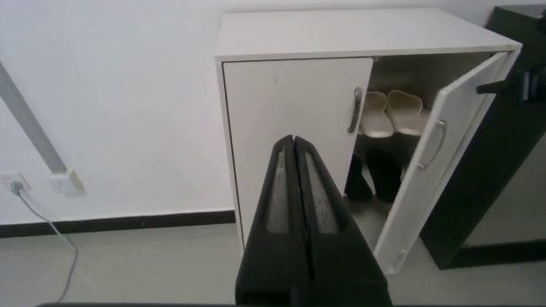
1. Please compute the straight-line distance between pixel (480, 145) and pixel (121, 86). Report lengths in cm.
roughly 91.4cm
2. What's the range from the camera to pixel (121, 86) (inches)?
roughly 27.9in
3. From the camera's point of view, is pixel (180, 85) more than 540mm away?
yes
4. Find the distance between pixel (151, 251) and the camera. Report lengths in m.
roughly 0.966m
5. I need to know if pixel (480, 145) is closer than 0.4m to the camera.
no
